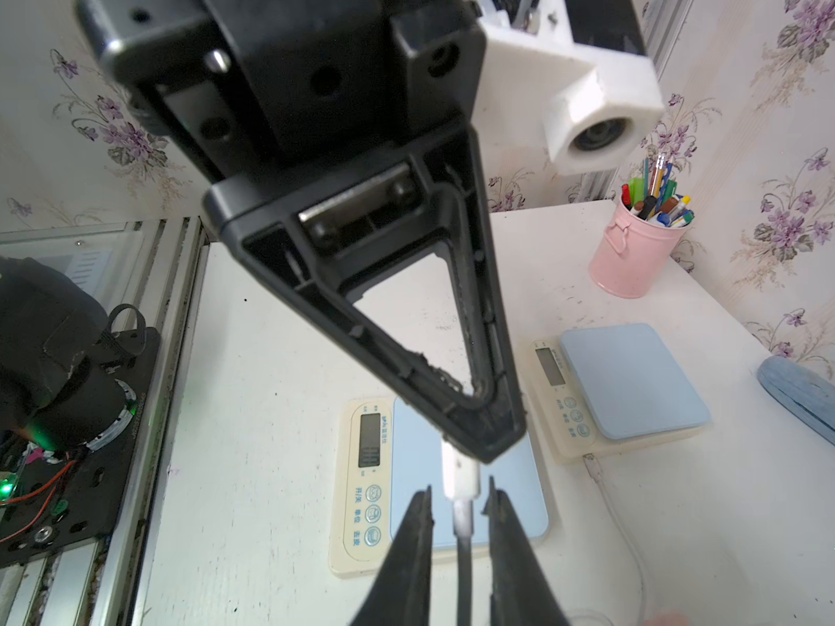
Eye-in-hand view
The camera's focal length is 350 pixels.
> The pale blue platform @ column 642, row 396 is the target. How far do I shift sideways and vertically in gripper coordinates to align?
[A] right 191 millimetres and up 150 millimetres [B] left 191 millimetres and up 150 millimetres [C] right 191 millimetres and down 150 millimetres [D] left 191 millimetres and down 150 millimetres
[C] right 191 millimetres and down 150 millimetres
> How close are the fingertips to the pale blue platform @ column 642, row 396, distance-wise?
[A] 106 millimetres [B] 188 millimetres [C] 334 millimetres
[C] 334 millimetres
